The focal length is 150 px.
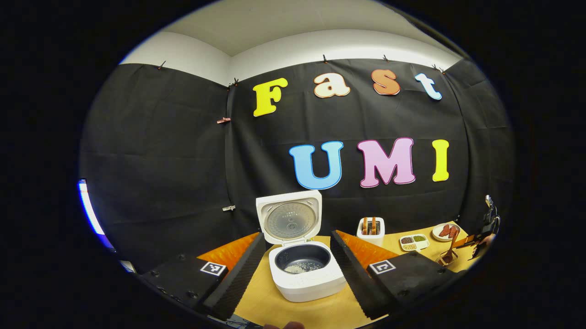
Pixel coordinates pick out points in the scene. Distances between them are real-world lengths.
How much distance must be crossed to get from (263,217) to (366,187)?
1.960ft

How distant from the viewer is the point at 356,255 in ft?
0.288

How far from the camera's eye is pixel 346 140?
2.590ft

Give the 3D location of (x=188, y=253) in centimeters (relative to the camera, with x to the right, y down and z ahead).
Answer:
(-64.5, 60.6, 56.4)

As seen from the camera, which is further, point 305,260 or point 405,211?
point 405,211

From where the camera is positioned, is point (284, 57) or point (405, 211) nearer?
point (405, 211)

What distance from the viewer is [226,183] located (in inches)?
38.52

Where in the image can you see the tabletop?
(275, 306)

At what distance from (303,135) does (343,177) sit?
0.372 m

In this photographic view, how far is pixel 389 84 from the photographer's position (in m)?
0.658

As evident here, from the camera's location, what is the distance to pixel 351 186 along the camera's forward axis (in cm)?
78.8

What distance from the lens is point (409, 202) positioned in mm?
665

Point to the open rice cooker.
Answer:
[306, 272]

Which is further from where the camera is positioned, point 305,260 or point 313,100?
point 313,100

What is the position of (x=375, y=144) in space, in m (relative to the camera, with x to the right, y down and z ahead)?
(0.462, -0.141, 0.732)

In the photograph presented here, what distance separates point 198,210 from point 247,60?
1488 mm

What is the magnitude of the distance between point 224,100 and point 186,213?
1.003 meters

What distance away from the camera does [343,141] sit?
0.794 metres

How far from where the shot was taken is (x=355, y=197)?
78.2 centimetres
